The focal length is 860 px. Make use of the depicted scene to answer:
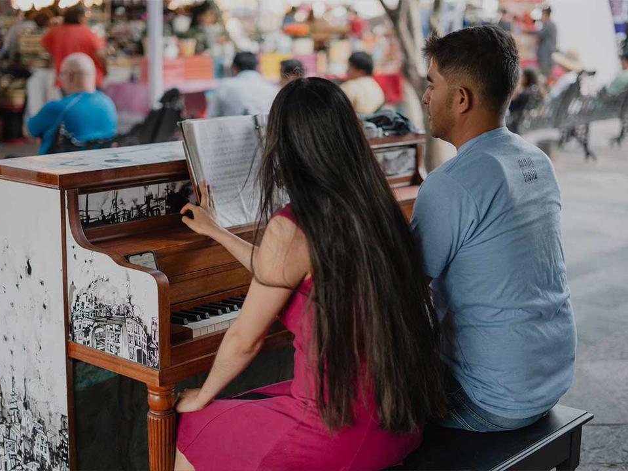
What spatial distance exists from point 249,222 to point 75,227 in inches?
21.2

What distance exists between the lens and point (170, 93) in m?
6.46

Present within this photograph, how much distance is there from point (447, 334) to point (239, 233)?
73 centimetres

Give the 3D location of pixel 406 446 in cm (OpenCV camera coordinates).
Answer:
(22, 50, 205)

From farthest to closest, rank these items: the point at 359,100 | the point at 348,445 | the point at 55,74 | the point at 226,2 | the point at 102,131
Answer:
the point at 226,2, the point at 55,74, the point at 359,100, the point at 102,131, the point at 348,445

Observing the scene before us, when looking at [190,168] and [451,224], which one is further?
[190,168]

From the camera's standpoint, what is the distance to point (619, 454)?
10.6 feet

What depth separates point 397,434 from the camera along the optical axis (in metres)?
1.97

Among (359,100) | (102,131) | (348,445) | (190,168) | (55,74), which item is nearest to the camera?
(348,445)

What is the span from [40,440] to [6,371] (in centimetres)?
24

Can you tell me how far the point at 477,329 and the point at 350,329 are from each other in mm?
389

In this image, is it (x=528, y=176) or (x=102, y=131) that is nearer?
(x=528, y=176)

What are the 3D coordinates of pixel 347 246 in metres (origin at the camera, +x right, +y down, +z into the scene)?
(0.07, 0.02, 1.84)

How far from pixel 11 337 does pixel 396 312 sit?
131cm

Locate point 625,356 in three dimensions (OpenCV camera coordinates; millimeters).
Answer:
(1550, 603, 4286)

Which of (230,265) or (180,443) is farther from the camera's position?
(230,265)

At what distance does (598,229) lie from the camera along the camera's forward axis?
7.08 m

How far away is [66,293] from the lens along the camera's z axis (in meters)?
2.39

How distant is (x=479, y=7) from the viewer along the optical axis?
1596 cm

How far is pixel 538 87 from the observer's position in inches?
408

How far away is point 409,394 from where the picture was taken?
6.35 ft

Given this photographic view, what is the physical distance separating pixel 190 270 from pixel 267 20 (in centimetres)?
1206

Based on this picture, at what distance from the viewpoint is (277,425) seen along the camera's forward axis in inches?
77.8
